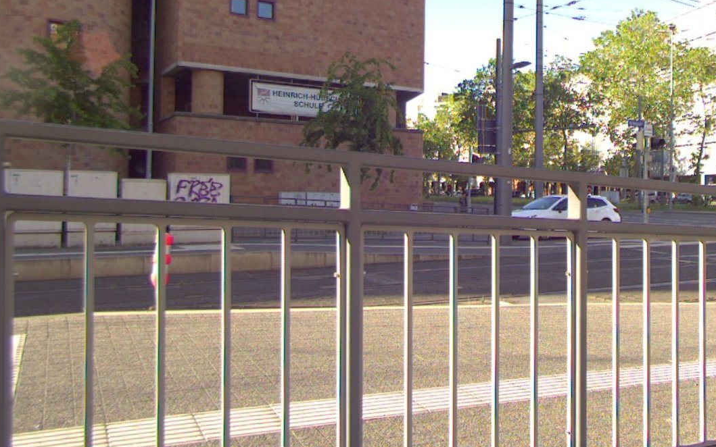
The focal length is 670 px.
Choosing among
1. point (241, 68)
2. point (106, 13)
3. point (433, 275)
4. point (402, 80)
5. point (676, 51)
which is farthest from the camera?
point (676, 51)

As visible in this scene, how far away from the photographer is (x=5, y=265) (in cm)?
1021

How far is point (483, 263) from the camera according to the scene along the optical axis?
11.9 metres

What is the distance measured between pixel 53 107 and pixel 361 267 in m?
14.9

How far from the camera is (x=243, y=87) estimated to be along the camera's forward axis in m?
36.2

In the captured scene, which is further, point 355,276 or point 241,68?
point 241,68

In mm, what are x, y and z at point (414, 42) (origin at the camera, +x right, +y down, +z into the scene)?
(2965, -8996, 33856)

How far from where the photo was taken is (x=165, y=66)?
30.5 metres

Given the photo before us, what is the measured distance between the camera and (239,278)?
10068 millimetres

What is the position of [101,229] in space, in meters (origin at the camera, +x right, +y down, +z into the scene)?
(-4.73, 0.09, 13.30)

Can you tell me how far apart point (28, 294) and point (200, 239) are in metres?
5.23

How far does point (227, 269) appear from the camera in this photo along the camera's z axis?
1115cm

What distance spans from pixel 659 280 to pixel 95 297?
25.1 ft

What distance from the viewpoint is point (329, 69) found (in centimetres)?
2578

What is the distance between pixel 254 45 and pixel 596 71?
39.5 metres

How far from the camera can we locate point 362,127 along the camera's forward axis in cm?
2522

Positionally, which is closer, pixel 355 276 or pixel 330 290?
pixel 330 290

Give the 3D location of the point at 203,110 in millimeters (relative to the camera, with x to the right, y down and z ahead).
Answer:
(-6502, -4676, 29399)

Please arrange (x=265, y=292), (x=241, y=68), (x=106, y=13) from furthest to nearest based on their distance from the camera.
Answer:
1. (x=241, y=68)
2. (x=106, y=13)
3. (x=265, y=292)

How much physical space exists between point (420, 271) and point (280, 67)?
72.0ft

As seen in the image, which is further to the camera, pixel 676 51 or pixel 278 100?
pixel 676 51

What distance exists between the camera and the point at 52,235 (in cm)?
1298

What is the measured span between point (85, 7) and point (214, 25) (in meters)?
4.89
